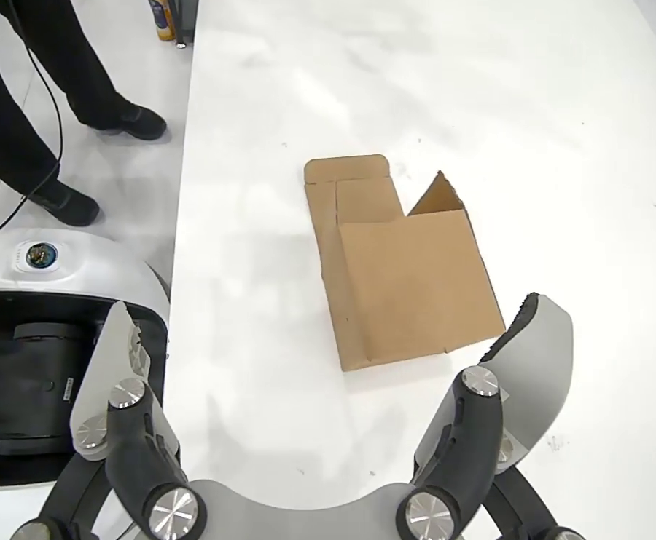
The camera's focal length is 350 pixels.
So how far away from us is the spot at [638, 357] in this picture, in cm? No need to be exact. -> Maybe 29 cm.
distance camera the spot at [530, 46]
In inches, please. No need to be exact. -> The camera is 16 in from the spot at [530, 46].
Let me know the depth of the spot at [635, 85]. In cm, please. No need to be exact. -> It's roughly 40 cm from the lens.
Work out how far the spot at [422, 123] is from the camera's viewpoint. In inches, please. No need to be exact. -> The depth is 14 in.
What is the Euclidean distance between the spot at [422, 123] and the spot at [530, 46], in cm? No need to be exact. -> My estimate is 20 cm.
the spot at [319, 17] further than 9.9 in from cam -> Yes.
